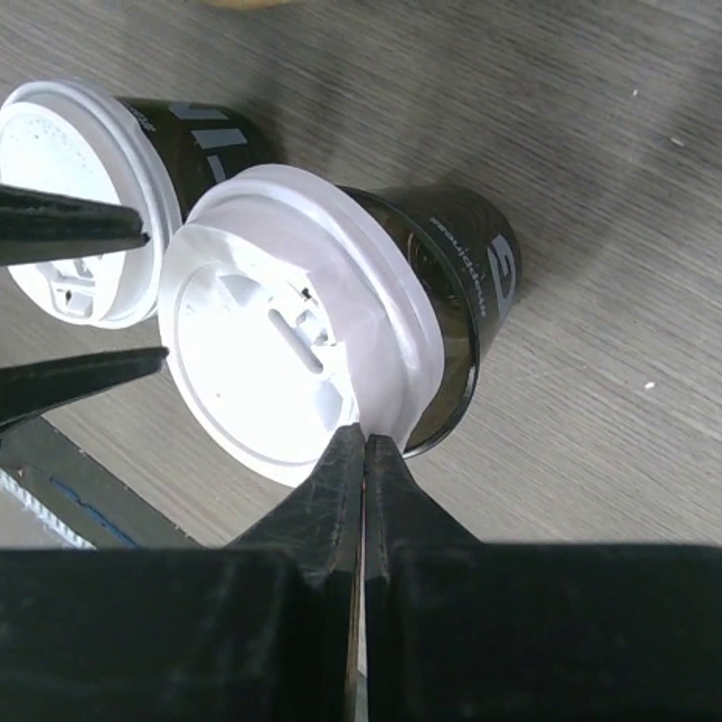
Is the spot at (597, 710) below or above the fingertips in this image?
Below.
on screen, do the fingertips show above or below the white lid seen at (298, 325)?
Below.
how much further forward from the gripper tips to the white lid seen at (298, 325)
About 21 mm.
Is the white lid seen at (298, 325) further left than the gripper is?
Yes.
